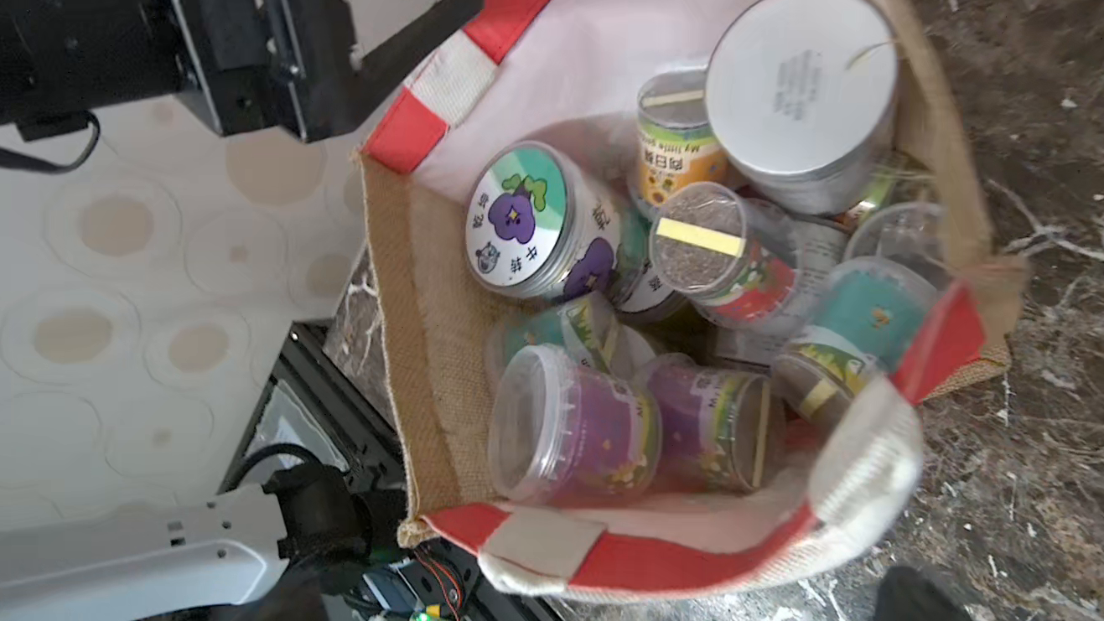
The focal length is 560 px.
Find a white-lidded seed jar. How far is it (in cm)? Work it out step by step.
Position in the image: (805, 59)
Opposite edges: (706, 85), (895, 108)
Apparent size = sqrt((895 - 706)**2 + (108 - 85)**2) = 190 px
Physical size ~ 8.3 cm
Depth = focal length * physical size / apparent size = 560 * 8.3 / 190 = 24.5 cm
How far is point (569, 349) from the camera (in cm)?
30.0
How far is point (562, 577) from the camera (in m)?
0.192
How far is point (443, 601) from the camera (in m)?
0.495
